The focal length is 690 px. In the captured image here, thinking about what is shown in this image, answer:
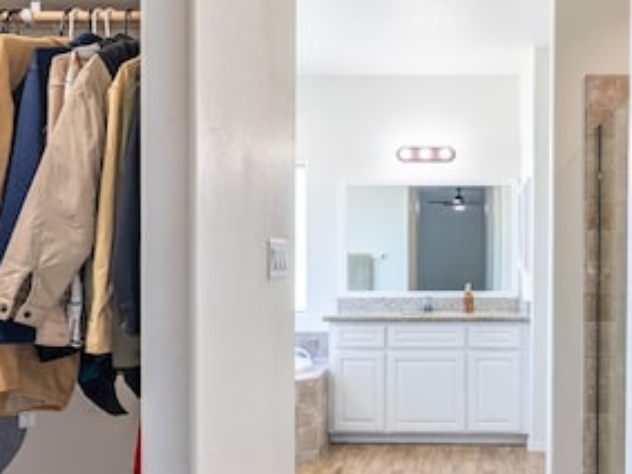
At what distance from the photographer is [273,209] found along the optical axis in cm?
207

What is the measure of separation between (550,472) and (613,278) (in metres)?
1.04

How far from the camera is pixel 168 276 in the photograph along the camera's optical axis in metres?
1.47

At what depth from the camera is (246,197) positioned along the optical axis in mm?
1825

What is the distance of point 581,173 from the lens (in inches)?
133

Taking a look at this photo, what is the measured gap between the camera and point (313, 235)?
5.26 meters

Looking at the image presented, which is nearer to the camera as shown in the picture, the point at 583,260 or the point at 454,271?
the point at 583,260

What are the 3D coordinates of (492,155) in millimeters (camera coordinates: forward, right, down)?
(5015, 1316, -603)

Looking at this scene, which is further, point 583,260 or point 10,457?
point 583,260

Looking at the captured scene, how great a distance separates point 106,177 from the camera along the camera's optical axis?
1.59m

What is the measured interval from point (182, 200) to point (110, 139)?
0.79 ft

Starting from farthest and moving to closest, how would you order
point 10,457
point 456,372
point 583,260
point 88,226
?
point 456,372
point 583,260
point 10,457
point 88,226

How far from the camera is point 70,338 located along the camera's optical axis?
5.12 feet

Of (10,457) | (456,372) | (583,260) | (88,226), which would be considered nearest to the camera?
(88,226)

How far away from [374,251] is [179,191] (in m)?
3.78

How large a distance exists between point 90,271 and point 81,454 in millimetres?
1012

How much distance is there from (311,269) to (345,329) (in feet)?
2.23

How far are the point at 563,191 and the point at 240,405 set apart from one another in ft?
7.53

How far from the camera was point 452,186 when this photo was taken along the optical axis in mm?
5073

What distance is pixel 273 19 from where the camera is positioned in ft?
6.95

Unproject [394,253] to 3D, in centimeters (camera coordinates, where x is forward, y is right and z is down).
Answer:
(517, 60, 13)

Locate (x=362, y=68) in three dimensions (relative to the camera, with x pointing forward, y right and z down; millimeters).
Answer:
(5044, 361, -1199)

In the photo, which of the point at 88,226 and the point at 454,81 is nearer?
the point at 88,226
